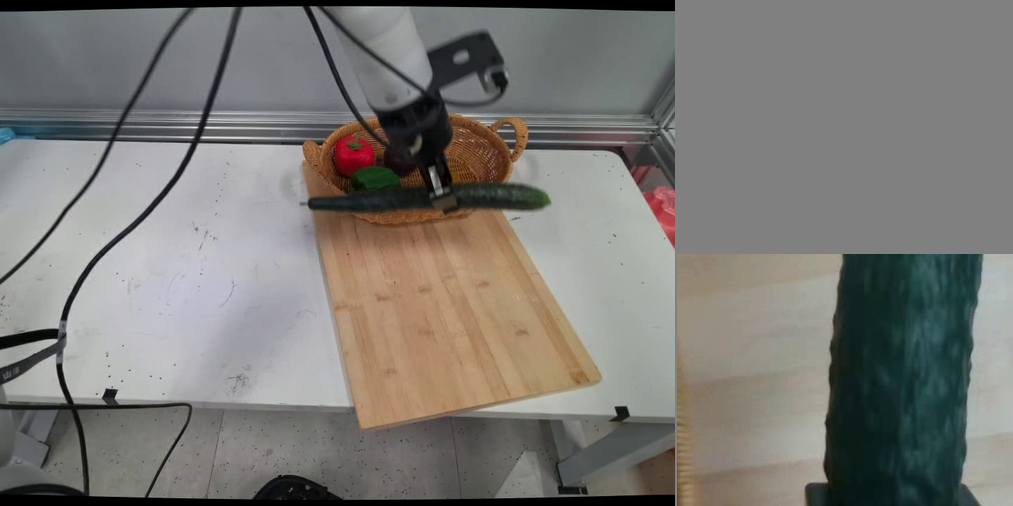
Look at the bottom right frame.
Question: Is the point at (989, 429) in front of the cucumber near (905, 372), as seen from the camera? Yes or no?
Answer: no

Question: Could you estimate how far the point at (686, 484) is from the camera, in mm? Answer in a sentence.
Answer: The range from the camera to the point at (686, 484) is 283 millimetres.

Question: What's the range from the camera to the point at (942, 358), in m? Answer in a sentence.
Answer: The point at (942, 358) is at a depth of 0.149 metres.

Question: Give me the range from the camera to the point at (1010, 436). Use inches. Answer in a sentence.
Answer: The estimated depth of the point at (1010, 436) from the camera is 14.5 inches.

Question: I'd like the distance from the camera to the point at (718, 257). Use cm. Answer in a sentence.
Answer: The distance between the lens and the point at (718, 257) is 38.0 centimetres.

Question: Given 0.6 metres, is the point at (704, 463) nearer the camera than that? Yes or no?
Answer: yes

